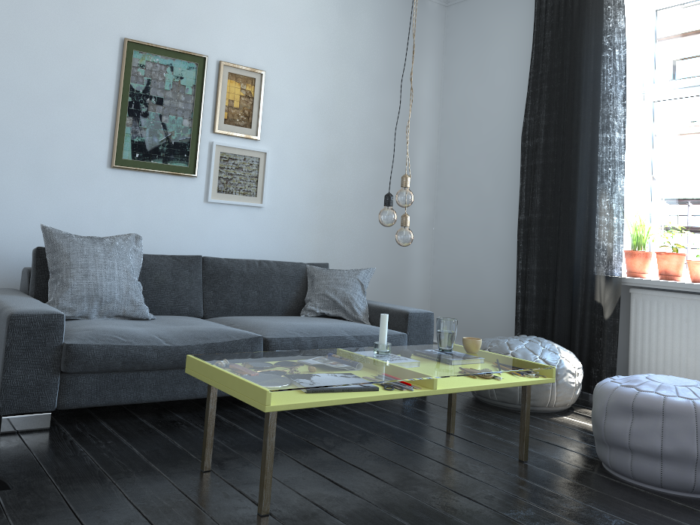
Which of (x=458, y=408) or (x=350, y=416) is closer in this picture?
(x=350, y=416)

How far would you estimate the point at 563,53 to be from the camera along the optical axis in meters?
4.47

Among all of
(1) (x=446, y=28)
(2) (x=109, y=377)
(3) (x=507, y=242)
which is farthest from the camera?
(1) (x=446, y=28)

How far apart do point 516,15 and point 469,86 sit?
0.67m

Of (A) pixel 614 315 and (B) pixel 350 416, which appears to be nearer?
(B) pixel 350 416

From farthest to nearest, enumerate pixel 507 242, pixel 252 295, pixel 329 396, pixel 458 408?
pixel 507 242 → pixel 252 295 → pixel 458 408 → pixel 329 396

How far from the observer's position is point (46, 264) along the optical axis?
3.46m

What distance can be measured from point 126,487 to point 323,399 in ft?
2.40

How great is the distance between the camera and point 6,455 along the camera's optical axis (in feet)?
8.17

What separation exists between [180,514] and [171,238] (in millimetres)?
2423

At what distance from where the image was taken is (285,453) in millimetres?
2762

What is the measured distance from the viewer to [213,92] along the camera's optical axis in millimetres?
4352

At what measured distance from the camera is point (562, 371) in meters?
3.76

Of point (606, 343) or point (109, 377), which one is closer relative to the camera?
point (109, 377)

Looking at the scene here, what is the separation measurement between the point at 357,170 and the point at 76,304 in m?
2.50

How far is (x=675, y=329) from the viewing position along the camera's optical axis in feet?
13.2

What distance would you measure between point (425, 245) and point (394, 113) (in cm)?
114

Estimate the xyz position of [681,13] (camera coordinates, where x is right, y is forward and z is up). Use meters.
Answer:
(2.30, 4.45, 1.72)

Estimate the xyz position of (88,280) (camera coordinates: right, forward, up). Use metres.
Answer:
(-1.29, 3.29, -0.09)

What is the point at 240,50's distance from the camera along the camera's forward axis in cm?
445

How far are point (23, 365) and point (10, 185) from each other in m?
1.40

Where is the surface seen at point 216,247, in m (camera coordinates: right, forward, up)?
(-0.89, 4.46, 0.10)

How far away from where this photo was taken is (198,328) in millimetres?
3340
